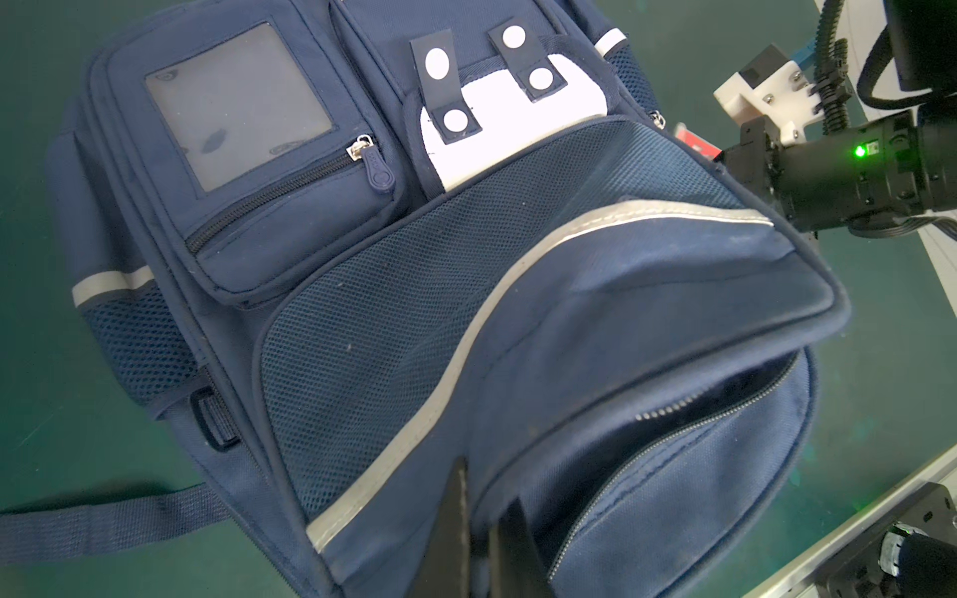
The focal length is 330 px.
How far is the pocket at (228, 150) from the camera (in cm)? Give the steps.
Actual span ≈ 13.8 cm
Opposite edges: (146, 202), (352, 74)
Span in the image = sqrt((352 - 146)^2 + (202 - 74)^2) = 243 px
Depth = focal length * actual span / span in the image = 330 * 13.8 / 243 = 18.7 cm
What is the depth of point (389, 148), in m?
0.208
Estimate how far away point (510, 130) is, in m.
0.205
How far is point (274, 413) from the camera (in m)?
0.144
